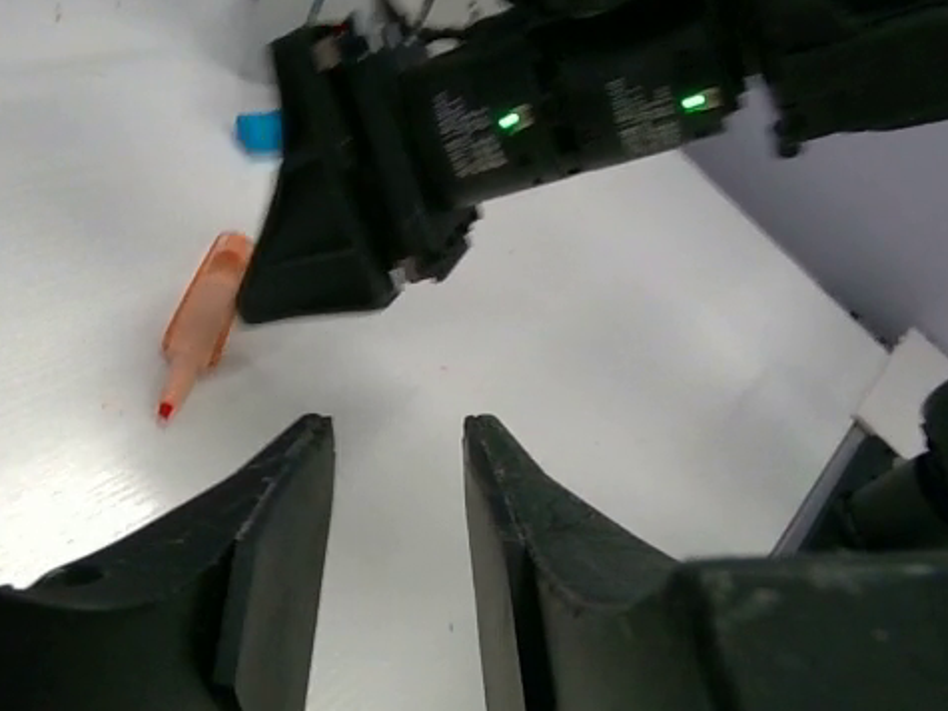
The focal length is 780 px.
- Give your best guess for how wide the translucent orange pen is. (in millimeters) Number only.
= 26
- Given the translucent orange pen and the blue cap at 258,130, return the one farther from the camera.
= blue cap
